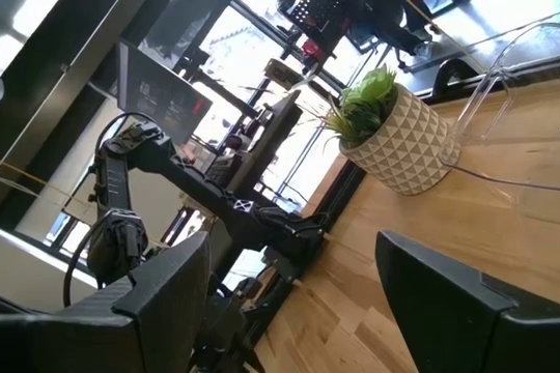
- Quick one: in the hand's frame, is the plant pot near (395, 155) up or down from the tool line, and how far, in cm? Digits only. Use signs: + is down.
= 6.8
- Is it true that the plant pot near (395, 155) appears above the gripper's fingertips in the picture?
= yes
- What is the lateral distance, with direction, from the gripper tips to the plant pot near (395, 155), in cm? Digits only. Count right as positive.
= 17.1
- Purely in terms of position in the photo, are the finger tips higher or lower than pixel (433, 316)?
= higher
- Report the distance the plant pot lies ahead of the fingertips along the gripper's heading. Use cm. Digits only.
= 35.7
